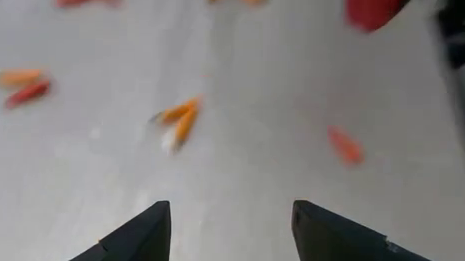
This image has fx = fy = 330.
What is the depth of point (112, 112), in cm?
40.7
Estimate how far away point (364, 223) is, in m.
0.359
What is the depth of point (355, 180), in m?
0.384
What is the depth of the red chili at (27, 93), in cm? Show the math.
Real size ≈ 6.0 cm
Opposite edges: (5, 104), (49, 83)
Size in pixels = sqrt((49 - 5)^2 + (104 - 83)^2) = 49 px
Distance from the camera = focal length * real size / size in pixels = 330 * 6.0 / 49 = 40.4 cm
